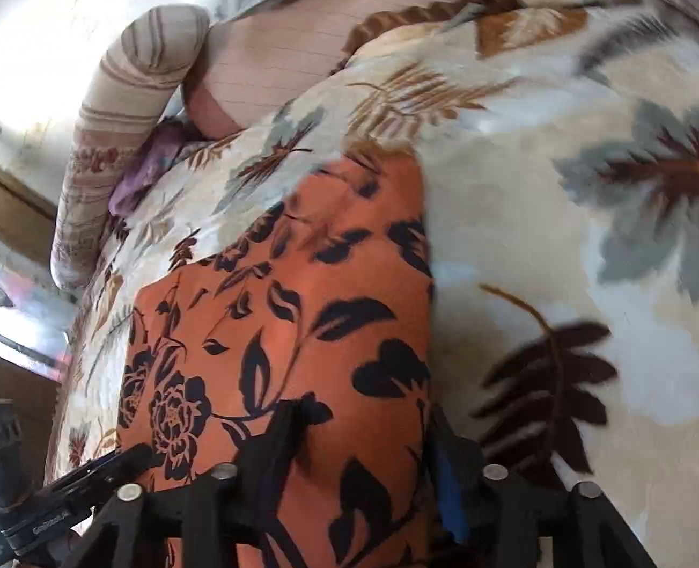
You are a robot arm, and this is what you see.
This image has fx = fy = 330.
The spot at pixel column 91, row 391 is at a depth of 39.5 centimeters.
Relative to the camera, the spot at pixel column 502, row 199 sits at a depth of 17.0 centimeters.
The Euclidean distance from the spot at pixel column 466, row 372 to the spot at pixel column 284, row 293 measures 9.1 centimeters.
